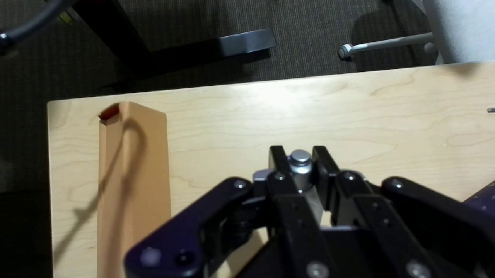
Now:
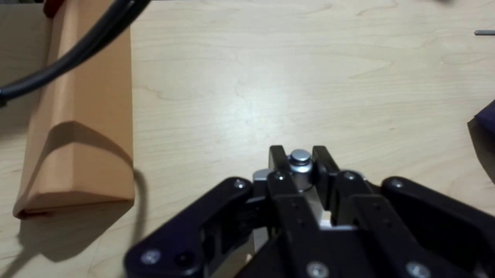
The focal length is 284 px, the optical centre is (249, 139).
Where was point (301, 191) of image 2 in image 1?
moved
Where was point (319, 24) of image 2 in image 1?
[332, 107]
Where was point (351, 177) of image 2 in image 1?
on the gripper
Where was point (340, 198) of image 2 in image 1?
on the gripper
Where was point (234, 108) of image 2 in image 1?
hidden
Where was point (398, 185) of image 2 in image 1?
on the gripper
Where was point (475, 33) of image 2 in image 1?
[488, 110]
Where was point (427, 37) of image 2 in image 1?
[437, 116]
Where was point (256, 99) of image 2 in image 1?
hidden
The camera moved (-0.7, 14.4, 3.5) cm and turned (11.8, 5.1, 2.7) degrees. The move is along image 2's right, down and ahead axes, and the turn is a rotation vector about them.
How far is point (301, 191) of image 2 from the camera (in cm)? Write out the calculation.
In image 1: it moved, so can't triangulate
Estimated depth ≈ 17.3 cm
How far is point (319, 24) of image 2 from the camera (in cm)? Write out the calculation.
In image 1: (332, 107)
Lens distortion: small
With the camera's turn undone = (332, 107) rotated by (-11.8, -5.1, -2.7) degrees = (305, 163)
Parallax in y = 163 - 24 = 139 px
Pixels from centre = 163 - 139 = 24 px
Depth = (focal length × move down - pixels from centre × move ahead) / parallax = (284 × 14.4 - 24 × 3.5) / 139 = (4089.6 - 84) / 139 = 4005.6 / 139 = 28.8 cm
